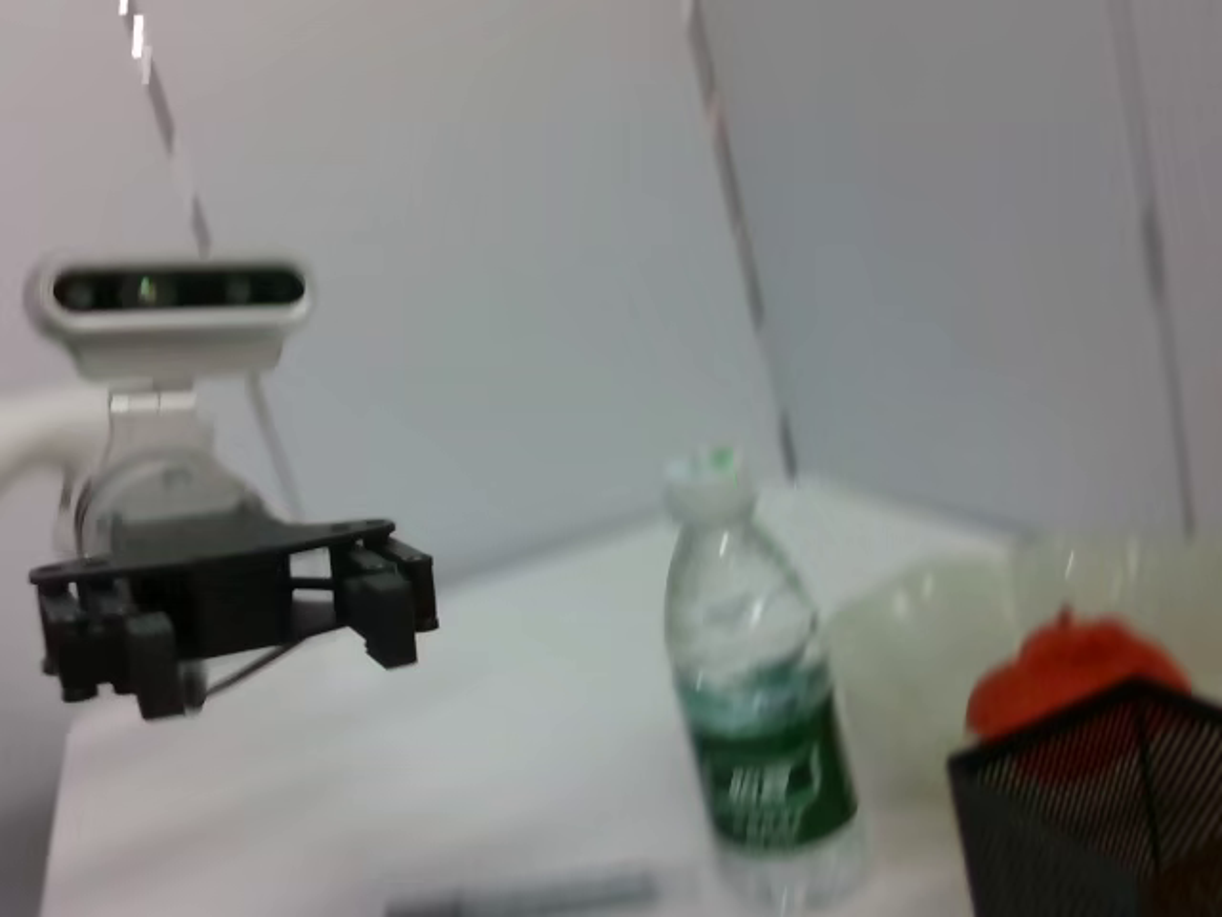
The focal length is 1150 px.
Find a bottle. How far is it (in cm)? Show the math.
Pixel: (755, 747)
Endpoints: (676, 698), (829, 665)
Apparent size = sqrt((829 - 676)^2 + (698 - 665)^2) = 157 px
Actual size ≈ 5.9 cm
Distance from the camera = focal length * actual size / apparent size = 1150 * 5.9 / 157 = 43.2 cm
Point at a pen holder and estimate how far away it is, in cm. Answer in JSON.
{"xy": [1108, 805], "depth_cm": 34.6}
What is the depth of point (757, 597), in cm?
41.7
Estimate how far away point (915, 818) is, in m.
0.482
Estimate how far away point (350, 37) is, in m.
0.832
